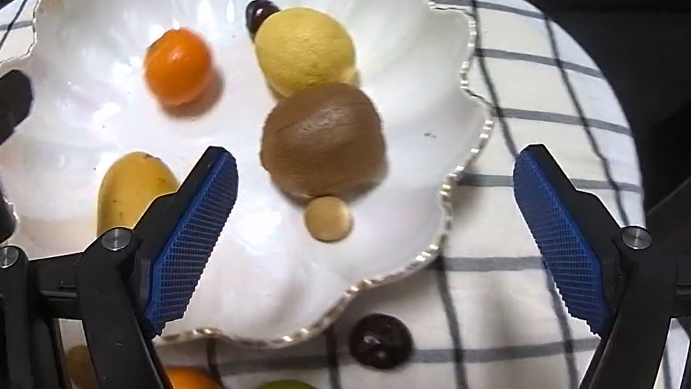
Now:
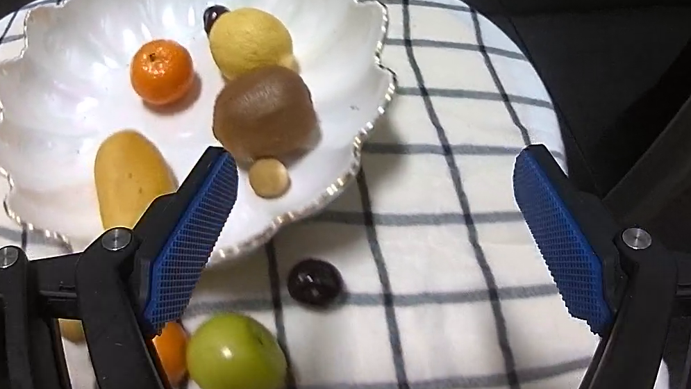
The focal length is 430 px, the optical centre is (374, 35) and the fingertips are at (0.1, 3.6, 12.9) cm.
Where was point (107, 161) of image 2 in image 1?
[125, 182]
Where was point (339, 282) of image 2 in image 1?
[408, 341]
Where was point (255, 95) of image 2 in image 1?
[318, 123]
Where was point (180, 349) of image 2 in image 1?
out of view
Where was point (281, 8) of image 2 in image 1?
[338, 6]
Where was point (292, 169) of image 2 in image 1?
[354, 207]
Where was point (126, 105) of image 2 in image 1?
[150, 112]
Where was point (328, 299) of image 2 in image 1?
[396, 362]
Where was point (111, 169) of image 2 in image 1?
[128, 193]
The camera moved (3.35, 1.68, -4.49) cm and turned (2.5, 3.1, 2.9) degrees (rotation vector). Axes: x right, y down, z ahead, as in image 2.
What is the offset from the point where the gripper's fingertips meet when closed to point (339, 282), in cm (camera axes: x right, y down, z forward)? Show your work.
Match in image 1: (408, 341)
Lens distortion: too large to triangulate
Estimated depth ≈ 19.7 cm
Right of the camera ≈ -1.9 cm
Down from the camera ≈ 12.9 cm
From the fingertips = (right, down, depth) − fingertips = (-1.9, 12.9, 19.7) − (0.1, 3.6, 12.9) = (-2.0, 9.3, 6.8) cm
If I closed now, would that point be between the fingertips? no
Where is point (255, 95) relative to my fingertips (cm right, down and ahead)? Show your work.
Match in image 1: (318, 123)
Lens distortion: small
With the camera's turn undone = (318, 123) rotated by (-2.5, -3.1, -2.9) degrees = (299, 147)
Parallax in y = 147 − 95 = 52 px
Pixels from centre = 147 − 35 = 112 px
Depth = (focal length × move down − pixels from centre × move ahead) / parallax = (430 × 1.68 − 112 × (-4.49)) / 52 = (722.4 − (-502.88)) / 52 = 1225.28 / 52 = 23.6 cm
Right of the camera ≈ -6.7 cm
Down from the camera ≈ 3.4 cm
From the fingertips = (right, down, depth) − fingertips = (-6.7, 3.4, 23.6) − (0.1, 3.6, 12.9) = (-6.8, -0.2, 10.7) cm
If I closed now, would that point be between the fingertips? no
